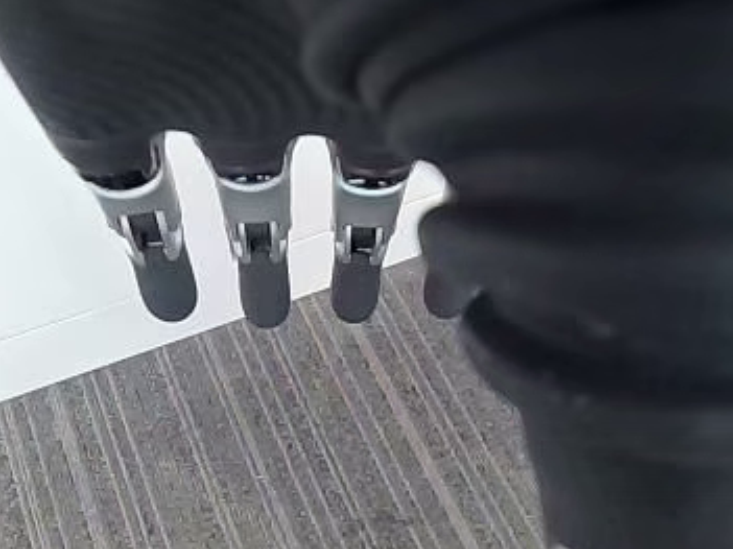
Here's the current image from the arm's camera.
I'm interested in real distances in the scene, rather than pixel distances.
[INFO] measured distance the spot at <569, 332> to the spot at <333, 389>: 514 mm
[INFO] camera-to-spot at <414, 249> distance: 641 mm
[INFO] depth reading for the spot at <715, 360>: 60 mm
